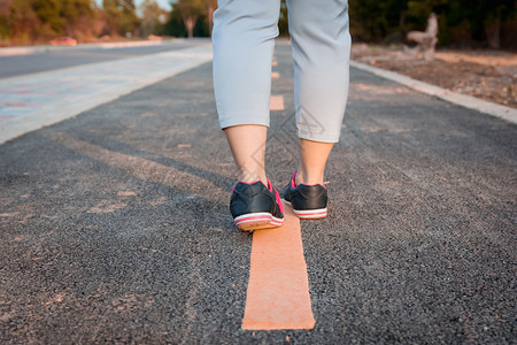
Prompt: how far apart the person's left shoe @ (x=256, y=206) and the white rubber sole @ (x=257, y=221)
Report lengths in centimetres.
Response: 2.5 cm

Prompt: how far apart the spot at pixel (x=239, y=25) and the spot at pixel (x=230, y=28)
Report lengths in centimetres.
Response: 1.6 cm

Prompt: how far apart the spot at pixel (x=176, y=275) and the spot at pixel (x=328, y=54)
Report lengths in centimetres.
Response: 45.0 cm

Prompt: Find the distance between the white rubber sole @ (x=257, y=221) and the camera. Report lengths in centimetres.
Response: 112.7 cm

